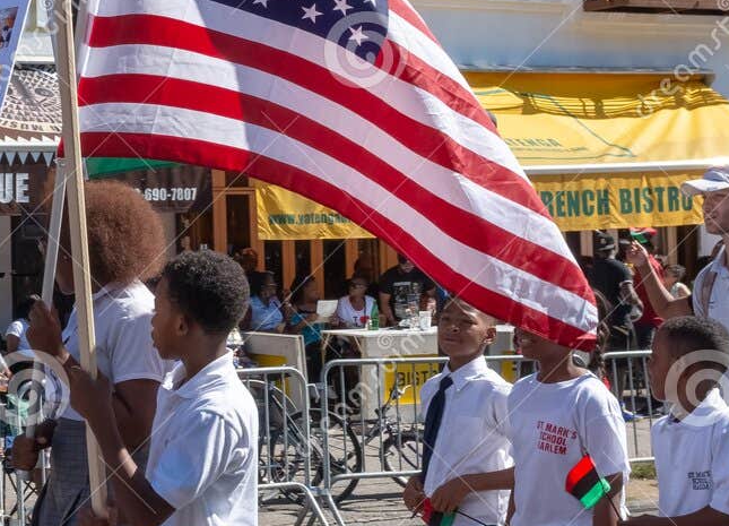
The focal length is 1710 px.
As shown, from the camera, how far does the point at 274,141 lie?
569 centimetres

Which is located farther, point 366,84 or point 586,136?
point 586,136

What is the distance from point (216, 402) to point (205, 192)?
46.9 ft

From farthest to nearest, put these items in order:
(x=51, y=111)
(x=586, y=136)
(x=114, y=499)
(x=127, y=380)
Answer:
1. (x=586, y=136)
2. (x=51, y=111)
3. (x=127, y=380)
4. (x=114, y=499)

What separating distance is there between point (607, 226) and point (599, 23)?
3.73 metres

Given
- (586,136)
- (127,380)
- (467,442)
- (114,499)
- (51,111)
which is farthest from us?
(586,136)

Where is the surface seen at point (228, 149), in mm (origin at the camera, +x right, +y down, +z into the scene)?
(-447, -373, 5624)

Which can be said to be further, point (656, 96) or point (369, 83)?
point (656, 96)

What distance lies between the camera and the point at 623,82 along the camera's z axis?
23.4 m

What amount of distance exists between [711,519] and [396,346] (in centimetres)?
1089

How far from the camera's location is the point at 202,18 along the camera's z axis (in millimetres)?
5748

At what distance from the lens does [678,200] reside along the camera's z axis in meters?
21.6

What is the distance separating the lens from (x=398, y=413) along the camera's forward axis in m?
13.7

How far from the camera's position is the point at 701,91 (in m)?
23.9

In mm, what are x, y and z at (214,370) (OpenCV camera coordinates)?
(-375, 268, 4256)

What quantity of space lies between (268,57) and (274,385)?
22.6 ft

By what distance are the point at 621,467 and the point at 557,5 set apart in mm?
17815

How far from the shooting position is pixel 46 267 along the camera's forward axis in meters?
4.91

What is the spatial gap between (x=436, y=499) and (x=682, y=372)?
3.44ft

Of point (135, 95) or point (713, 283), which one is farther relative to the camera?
point (713, 283)

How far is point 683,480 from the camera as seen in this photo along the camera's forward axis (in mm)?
5269

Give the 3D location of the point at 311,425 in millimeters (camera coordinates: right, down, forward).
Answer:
(-405, 1233, 12988)

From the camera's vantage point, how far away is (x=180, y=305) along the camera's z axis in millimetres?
4215
